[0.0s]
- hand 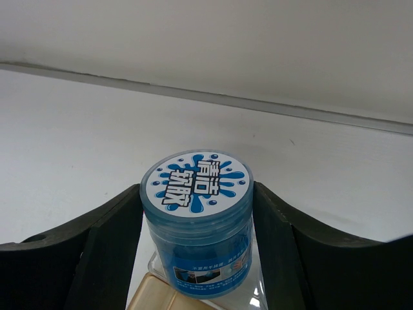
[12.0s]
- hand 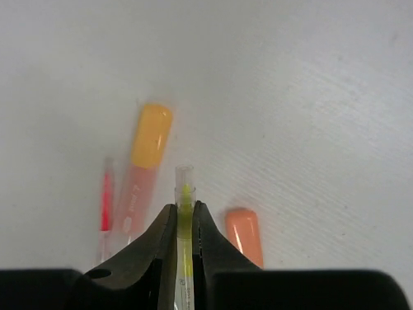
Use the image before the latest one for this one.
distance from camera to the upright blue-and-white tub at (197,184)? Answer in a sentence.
Relative to the camera, the upright blue-and-white tub at (197,184) sits at a depth of 5.5 inches.
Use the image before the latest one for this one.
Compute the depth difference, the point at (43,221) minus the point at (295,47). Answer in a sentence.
The point at (43,221) is farther from the camera than the point at (295,47) by 2.3 inches.
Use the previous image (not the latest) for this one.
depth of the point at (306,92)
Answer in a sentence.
The camera is separated from the point at (306,92) by 12.1 inches.
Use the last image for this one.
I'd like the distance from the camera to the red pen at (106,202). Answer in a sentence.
The distance between the lens and the red pen at (106,202) is 10.0 inches.
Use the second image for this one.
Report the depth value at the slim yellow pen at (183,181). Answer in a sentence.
In camera coordinates, the slim yellow pen at (183,181) has a depth of 9.8 inches.
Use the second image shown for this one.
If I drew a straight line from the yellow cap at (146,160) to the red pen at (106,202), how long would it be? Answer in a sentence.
Taking depth into account, the yellow cap at (146,160) and the red pen at (106,202) are 2.0 inches apart.
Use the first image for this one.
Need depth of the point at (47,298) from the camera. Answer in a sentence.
The point at (47,298) is at a depth of 2.4 inches.
